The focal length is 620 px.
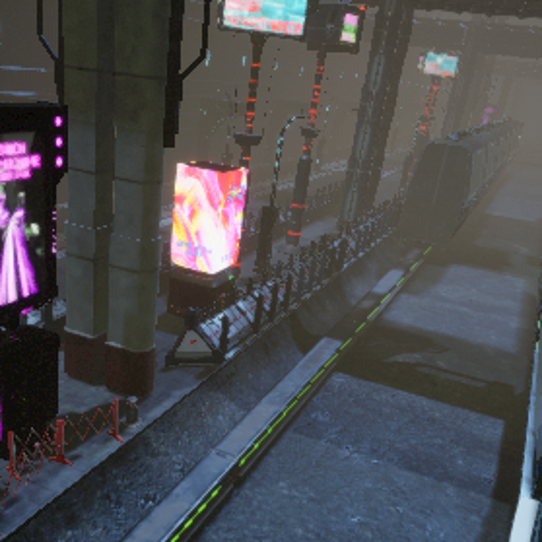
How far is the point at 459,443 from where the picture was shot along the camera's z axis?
52.4 ft

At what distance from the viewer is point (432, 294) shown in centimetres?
2856

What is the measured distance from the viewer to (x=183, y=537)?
35.1 feet

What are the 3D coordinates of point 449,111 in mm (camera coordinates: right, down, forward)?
(15203, -13052, 58917)

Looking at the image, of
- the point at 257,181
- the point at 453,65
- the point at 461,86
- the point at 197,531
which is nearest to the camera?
the point at 197,531

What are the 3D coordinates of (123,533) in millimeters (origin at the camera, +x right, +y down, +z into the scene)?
(-2730, 4845, 10625)

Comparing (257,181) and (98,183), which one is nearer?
(98,183)

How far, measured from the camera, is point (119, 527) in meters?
10.7

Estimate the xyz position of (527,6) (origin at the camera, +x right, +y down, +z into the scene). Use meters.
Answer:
(10.26, -10.29, 28.69)

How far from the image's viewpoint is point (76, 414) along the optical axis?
41.5 feet

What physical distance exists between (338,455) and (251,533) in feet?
12.5

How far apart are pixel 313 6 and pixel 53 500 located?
51.8 ft

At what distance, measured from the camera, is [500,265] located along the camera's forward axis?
117ft

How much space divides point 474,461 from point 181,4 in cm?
1192

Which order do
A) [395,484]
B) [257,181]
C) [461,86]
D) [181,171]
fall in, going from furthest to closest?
[461,86], [257,181], [181,171], [395,484]

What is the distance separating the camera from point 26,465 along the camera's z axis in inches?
422

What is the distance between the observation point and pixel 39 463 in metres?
10.2

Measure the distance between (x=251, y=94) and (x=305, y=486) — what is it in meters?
12.7

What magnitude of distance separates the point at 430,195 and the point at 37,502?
2673 centimetres

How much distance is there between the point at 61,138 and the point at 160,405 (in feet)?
19.7

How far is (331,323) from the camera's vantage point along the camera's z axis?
22681 millimetres

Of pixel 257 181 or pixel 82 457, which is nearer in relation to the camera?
pixel 82 457

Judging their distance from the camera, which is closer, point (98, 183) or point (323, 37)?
point (98, 183)
